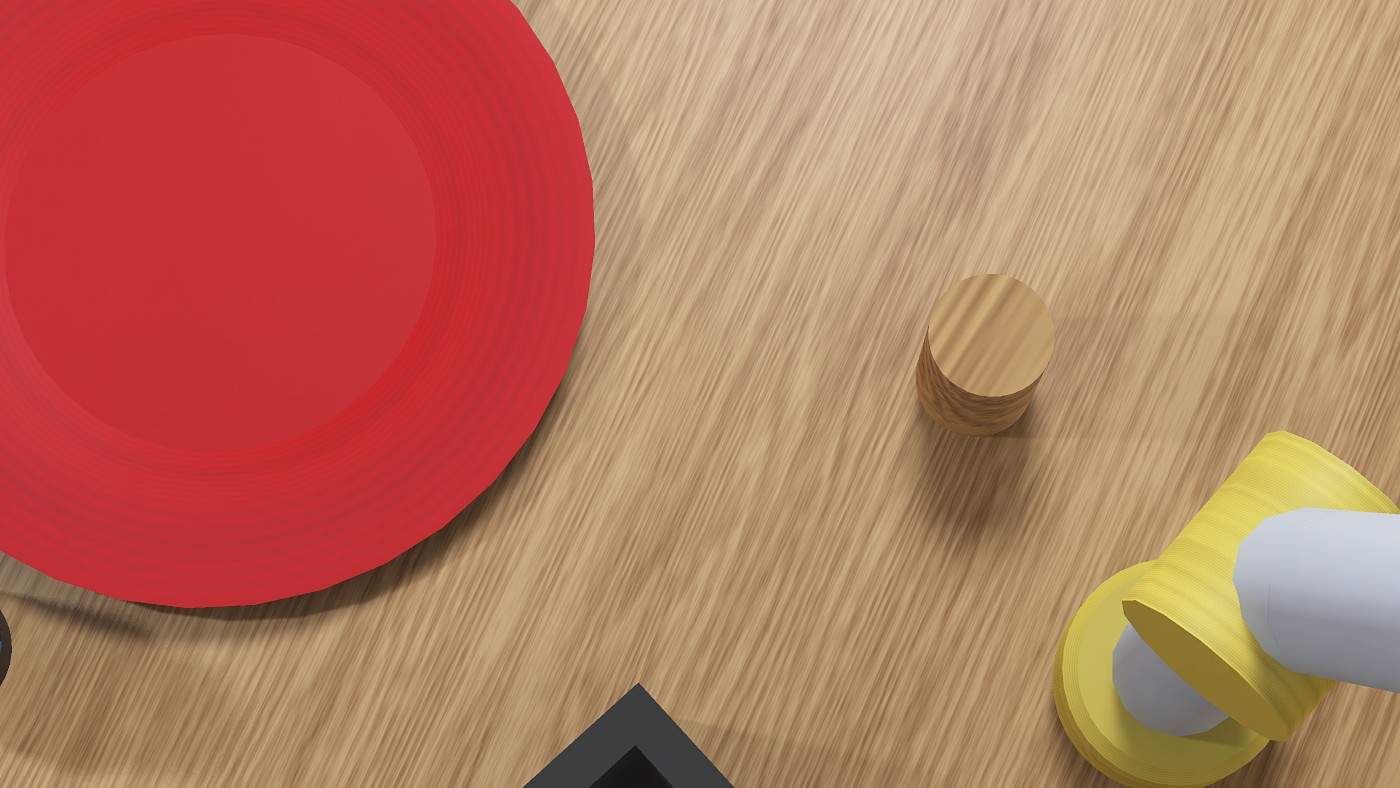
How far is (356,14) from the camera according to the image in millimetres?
992

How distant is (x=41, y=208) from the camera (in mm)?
984

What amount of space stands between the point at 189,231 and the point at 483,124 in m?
0.10

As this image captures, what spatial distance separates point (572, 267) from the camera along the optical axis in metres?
0.97

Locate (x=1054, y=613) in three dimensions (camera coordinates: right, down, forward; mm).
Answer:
(110, 68, 959)

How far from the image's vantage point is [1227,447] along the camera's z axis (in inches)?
38.20

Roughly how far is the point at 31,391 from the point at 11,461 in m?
0.02

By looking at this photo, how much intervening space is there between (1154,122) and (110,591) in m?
0.36

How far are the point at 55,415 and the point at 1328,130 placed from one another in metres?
0.41

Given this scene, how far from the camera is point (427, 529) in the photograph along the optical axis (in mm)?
951

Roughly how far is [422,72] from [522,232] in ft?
0.21

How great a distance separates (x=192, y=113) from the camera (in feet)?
3.25

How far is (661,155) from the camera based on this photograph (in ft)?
3.25

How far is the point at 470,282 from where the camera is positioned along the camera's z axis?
0.97 metres

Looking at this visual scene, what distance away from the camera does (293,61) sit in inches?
39.15

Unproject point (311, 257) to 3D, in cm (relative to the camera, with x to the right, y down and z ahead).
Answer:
(-12.4, -4.3, 98.0)

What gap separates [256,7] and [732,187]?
0.16 metres

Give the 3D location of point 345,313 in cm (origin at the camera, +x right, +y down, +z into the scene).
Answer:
(-11.2, -2.5, 97.6)
